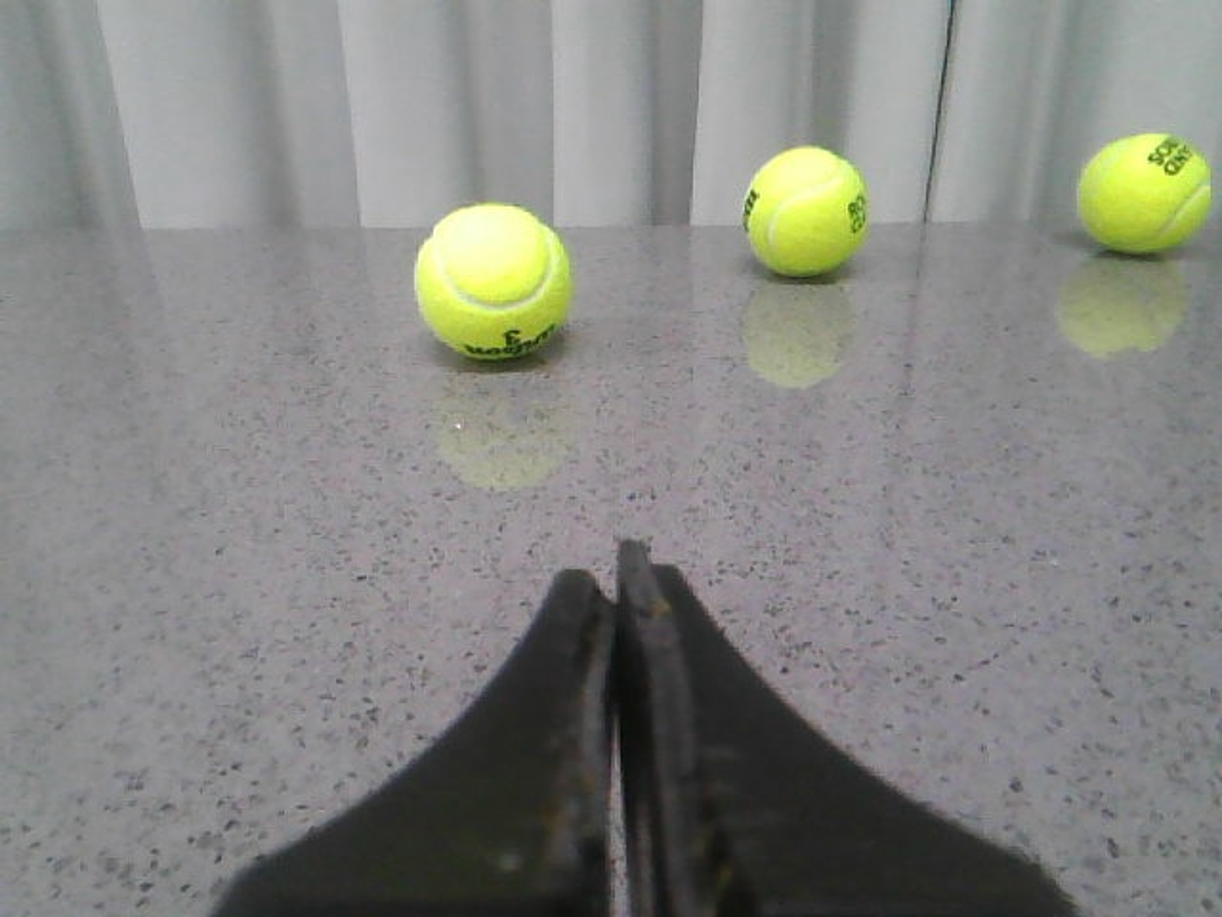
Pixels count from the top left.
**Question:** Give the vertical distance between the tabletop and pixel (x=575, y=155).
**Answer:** ~0.045 metres

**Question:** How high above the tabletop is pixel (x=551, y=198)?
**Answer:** ~0.016 metres

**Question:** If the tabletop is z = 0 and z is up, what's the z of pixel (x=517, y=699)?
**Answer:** ~0.092 metres

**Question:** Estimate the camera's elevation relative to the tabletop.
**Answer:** ~0.151 metres

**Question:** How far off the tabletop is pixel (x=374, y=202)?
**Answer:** ~0.015 metres

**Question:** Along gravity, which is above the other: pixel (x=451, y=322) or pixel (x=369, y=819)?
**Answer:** pixel (x=369, y=819)

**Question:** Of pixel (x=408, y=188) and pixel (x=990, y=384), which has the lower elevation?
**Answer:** pixel (x=990, y=384)

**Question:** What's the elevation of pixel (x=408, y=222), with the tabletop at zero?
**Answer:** ~0.000 metres

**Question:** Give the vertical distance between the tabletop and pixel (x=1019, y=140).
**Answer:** ~0.046 metres

